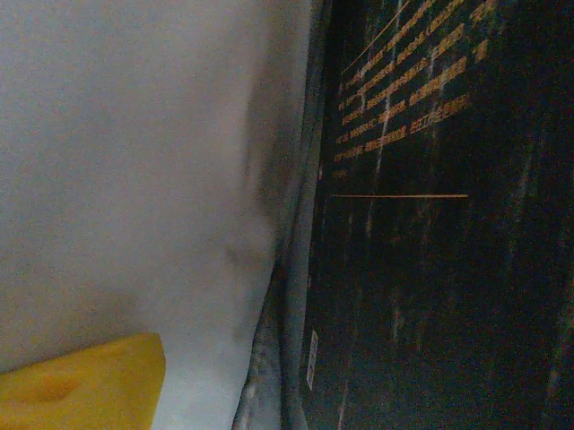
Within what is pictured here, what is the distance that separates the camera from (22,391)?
0.065m

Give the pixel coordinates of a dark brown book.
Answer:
(430,233)

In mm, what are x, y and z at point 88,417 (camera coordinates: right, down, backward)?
(-35, 35, -61)

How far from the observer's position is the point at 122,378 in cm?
7.2

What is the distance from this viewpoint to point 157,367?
0.295 feet

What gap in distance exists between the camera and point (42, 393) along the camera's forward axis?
0.228 ft

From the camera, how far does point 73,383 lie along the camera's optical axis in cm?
7.0

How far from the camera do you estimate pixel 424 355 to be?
0.233 feet

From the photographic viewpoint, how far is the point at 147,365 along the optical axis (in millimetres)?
84

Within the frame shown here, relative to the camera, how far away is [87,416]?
61mm
